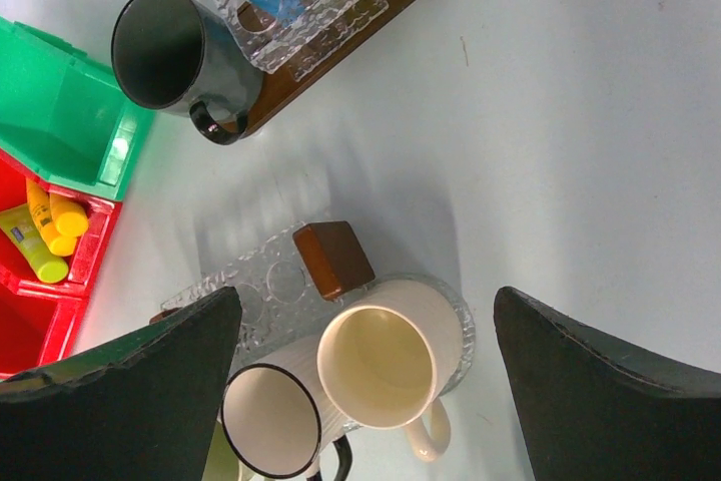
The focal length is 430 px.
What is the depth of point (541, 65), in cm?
33.2
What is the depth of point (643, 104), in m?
0.310
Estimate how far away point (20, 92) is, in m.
0.476
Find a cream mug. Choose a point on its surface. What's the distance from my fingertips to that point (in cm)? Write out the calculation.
Where the fingertips would meet: at (365, 292), depth ≈ 14.9 cm
Cream mug: at (391, 345), depth ≈ 38.7 cm
Ahead = object depth − fingertip depth = 38.7 − 14.9 = 23.8 cm
Right of the fingertips ≈ 2.2 cm
Down from the fingertips ≈ 7.5 cm
Distance = √(ahead² + right² + down²) = √(23.8² + 2.2² + 7.5²) = 25.1 cm
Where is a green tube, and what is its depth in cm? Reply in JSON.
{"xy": [14, 220], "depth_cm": 49.8}
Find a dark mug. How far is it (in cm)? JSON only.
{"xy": [181, 67], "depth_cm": 38.4}
